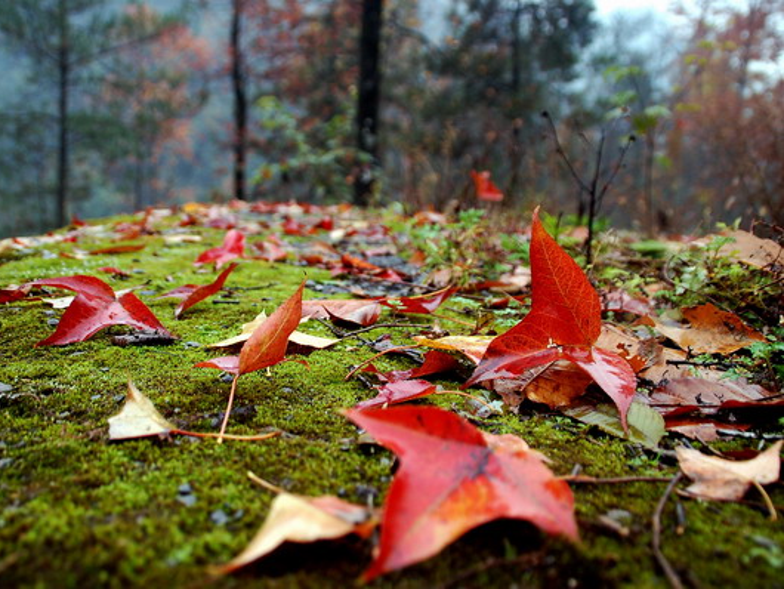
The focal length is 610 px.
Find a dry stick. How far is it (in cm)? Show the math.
Position in the image: (611, 480)
Edge pixels: (558, 477), (670, 480)
Size in pixels = √((670 - 558)² + (480 - 477)²) = 112 px
Actual size ≈ 4.6 cm
Distance from the camera = focal length × actual size / size in pixels = 610 × 4.6 / 112 = 25.1 cm
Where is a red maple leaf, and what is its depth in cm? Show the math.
Position in the image: (454, 484)
Edge pixels: (345, 413), (573, 499)
Size in pixels = √((573 - 345)² + (499 - 413)²) = 244 px
Actual size ≈ 8.2 cm
Distance from the camera = focal length × actual size / size in pixels = 610 × 8.2 / 244 = 20.5 cm
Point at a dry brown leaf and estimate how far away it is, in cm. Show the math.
Position in the image: (303, 524)
Edge pixels: (221, 567), (367, 508)
Size in pixels = √((367 - 221)² + (567 - 508)²) = 157 px
Actual size ≈ 5.3 cm
Distance from the camera = focal length × actual size / size in pixels = 610 × 5.3 / 157 = 20.6 cm
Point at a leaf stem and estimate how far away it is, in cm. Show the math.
Position in the image: (228, 409)
Edge pixels: (219, 443), (237, 375)
Size in pixels = √((237 - 219)² + (443 - 375)²) = 70 px
Actual size ≈ 3.2 cm
Distance from the camera = focal length × actual size / size in pixels = 610 × 3.2 / 70 = 27.9 cm
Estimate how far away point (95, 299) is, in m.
0.395
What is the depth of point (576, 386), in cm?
33.3
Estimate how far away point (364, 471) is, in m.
0.261
